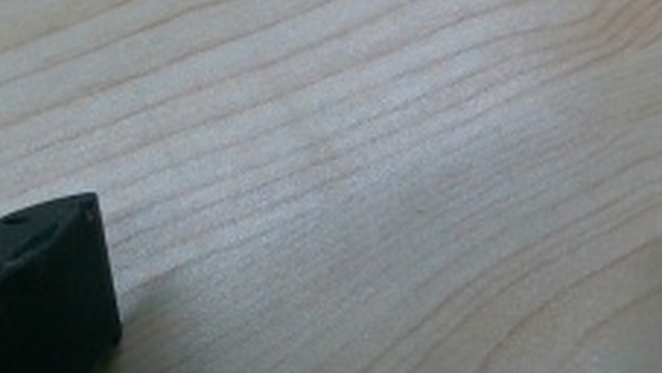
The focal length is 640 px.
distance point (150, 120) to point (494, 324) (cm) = 7
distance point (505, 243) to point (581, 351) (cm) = 2
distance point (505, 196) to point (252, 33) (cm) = 6
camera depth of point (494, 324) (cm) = 9
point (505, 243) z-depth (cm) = 10
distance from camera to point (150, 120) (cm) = 11
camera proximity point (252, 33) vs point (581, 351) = point (581, 351)
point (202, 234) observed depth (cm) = 10
